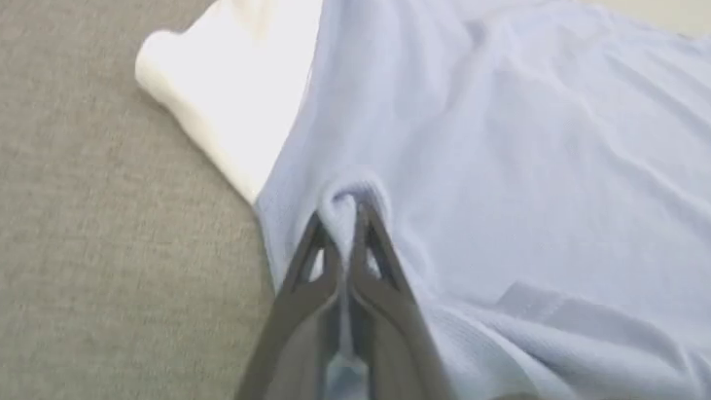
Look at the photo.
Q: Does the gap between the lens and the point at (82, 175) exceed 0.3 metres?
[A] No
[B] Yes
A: [A] No
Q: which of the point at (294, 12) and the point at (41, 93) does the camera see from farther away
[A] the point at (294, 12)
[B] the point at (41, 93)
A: [A] the point at (294, 12)
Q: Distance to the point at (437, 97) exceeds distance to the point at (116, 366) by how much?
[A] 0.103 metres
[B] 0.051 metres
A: [A] 0.103 metres
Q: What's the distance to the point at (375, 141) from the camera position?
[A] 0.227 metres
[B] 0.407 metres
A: [A] 0.227 metres
